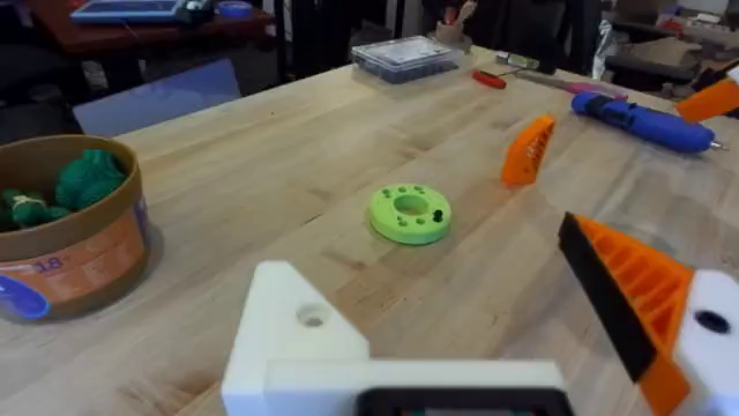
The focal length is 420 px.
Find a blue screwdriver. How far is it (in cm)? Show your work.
Location: (641, 119)
Edge pixels: (636, 136), (647, 107)
Size in the image = sqrt((647 - 636)**2 + (136 - 107)**2) = 31 px
Physical size ~ 4.8 cm
Distance from the camera = focal length * physical size / size in the image = 420 * 4.8 / 31 = 65.0 cm
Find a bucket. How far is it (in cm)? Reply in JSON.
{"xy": [80, 260], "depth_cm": 30.8}
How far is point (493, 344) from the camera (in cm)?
34.4
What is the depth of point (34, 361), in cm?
30.7
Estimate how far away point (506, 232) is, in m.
0.461
